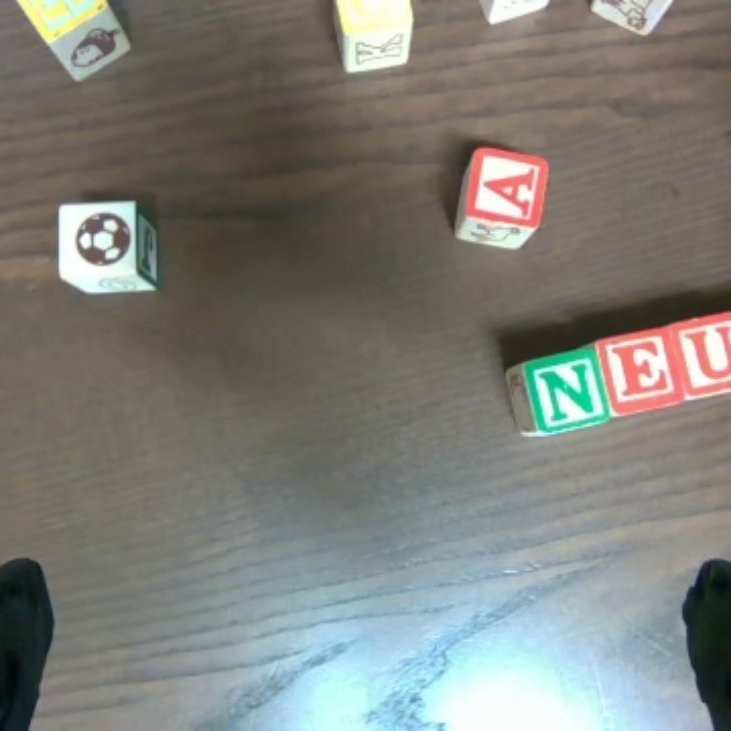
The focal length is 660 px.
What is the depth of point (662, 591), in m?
0.27
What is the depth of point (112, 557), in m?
0.27
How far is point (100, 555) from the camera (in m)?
0.27
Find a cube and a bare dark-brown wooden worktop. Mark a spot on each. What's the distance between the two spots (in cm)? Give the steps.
Cube: at (502, 197), depth ~ 26.0 cm
Bare dark-brown wooden worktop: at (216, 506), depth ~ 27.5 cm
Gap in the image plane ~ 17.0 cm
Depth gap = 27.5 - 26.0 = 1.5 cm
Total distance = sqrt(gap in the image plane**2 + depth gap**2) = sqrt(17.0**2 + 1.5**2) = 17.1 cm
